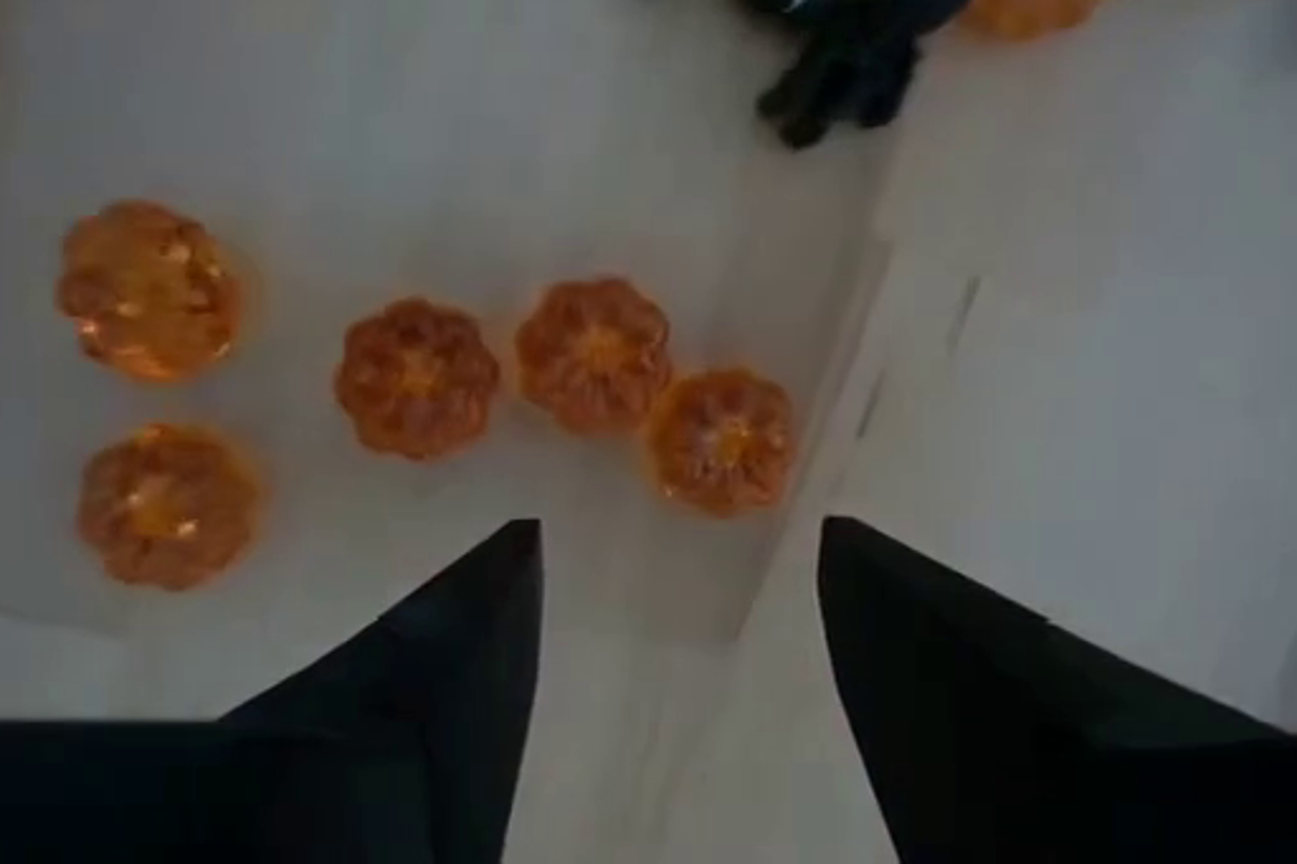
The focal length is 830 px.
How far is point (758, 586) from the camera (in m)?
0.139
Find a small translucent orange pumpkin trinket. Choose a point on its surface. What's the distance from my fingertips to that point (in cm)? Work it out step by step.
Where the fingertips would meet: pixel (670, 553), depth ~ 10.9 cm
Small translucent orange pumpkin trinket: pixel (419, 373), depth ~ 11.7 cm
Ahead = object depth - fingertip depth = 11.7 - 10.9 = 0.8 cm
Right of the fingertips ~ -3.5 cm
Down from the fingertips ~ -2.4 cm
Straight-line distance = sqrt(ahead**2 + right**2 + down**2) = sqrt(0.8**2 + (-3.5)**2 + (-2.4)**2) = 4.3 cm
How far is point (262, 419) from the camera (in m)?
0.120
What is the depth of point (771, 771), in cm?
14.4
